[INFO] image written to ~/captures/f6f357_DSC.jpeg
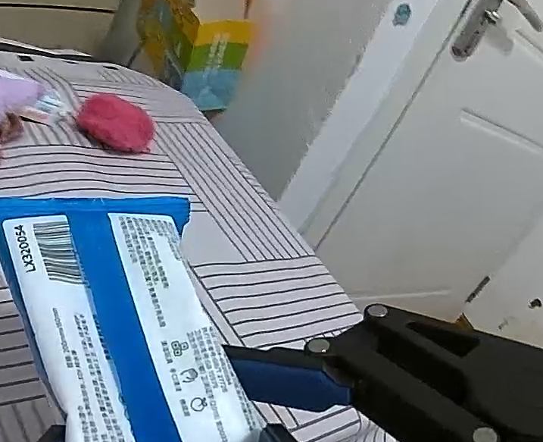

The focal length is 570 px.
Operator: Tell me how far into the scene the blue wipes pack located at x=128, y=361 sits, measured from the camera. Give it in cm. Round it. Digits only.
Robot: 16
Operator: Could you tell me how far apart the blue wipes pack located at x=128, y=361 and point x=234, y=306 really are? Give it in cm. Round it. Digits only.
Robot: 23
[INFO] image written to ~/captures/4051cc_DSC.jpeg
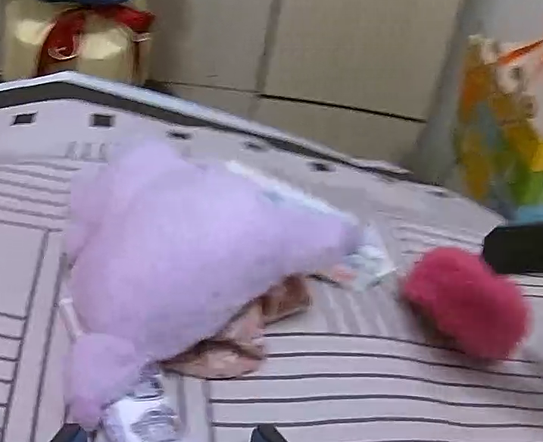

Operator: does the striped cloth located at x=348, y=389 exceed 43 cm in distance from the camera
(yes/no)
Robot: No.
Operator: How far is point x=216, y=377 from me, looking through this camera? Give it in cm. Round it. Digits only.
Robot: 20
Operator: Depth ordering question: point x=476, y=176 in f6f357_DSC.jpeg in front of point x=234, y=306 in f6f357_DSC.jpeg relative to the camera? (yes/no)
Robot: No.
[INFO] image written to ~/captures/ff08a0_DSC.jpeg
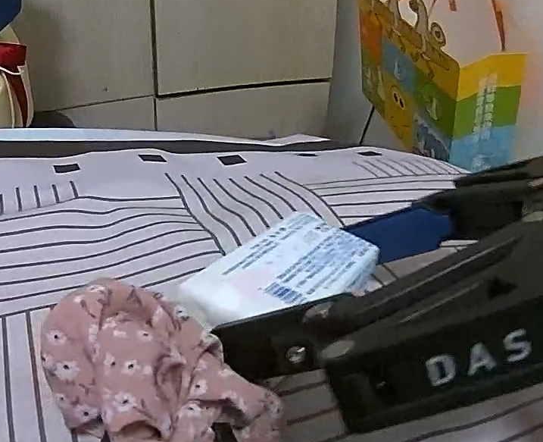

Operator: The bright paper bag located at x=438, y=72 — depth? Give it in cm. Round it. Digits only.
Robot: 61
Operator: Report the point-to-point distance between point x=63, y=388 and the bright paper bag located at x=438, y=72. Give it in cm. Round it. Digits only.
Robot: 57
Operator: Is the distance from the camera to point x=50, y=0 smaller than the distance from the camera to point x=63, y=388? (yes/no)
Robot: No.
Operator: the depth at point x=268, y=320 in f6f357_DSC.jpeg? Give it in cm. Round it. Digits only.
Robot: 39
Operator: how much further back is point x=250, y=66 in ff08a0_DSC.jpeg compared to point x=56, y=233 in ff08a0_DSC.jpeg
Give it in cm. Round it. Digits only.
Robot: 72
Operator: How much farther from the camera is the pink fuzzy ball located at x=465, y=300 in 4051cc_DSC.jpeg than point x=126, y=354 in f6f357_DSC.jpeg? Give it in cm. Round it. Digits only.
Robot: 9
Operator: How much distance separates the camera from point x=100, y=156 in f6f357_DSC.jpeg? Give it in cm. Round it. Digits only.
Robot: 45
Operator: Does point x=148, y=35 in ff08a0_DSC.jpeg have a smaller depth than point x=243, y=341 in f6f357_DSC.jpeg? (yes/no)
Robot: No.
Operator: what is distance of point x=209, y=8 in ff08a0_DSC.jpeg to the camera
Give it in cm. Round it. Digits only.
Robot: 89
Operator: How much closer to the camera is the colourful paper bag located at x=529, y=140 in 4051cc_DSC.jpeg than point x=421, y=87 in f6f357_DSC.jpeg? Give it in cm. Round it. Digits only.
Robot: 27
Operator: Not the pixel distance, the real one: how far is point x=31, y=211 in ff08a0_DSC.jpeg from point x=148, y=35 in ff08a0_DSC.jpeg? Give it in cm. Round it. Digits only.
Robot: 67
